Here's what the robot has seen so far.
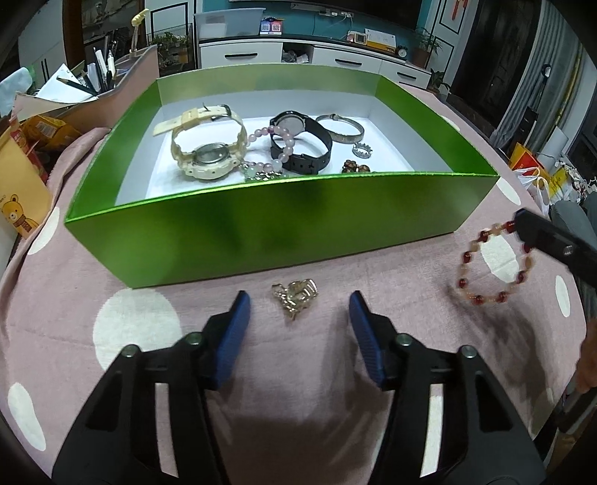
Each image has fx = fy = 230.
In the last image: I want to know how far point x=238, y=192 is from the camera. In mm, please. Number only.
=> 82
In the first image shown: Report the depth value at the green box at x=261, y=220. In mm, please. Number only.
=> 100
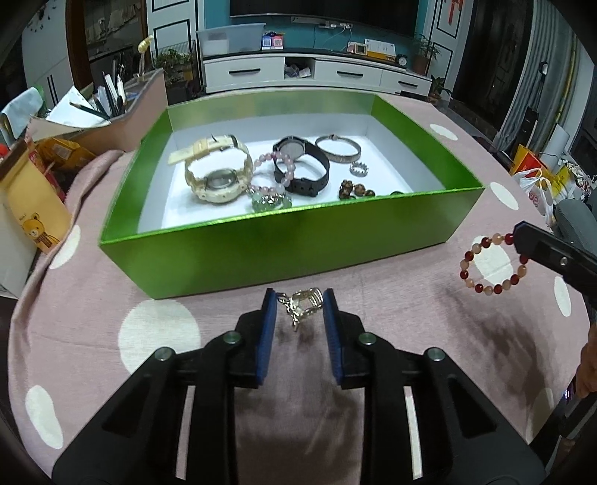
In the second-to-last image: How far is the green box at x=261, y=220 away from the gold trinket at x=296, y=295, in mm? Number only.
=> 50
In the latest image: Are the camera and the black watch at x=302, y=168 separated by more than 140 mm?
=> yep
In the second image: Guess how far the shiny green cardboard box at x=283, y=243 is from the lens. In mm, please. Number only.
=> 128
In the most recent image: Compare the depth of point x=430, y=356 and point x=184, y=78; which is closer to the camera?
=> point x=430, y=356
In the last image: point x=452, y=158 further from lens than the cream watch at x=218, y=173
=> nope
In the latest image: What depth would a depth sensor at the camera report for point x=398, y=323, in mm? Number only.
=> 150
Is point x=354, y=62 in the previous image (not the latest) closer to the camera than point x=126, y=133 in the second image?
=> nope
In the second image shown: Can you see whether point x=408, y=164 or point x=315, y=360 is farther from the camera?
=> point x=408, y=164
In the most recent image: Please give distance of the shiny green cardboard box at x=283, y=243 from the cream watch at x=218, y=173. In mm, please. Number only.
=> 130
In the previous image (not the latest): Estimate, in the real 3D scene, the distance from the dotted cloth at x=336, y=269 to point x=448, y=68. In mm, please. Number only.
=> 2993
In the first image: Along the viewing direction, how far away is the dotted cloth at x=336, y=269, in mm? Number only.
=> 150
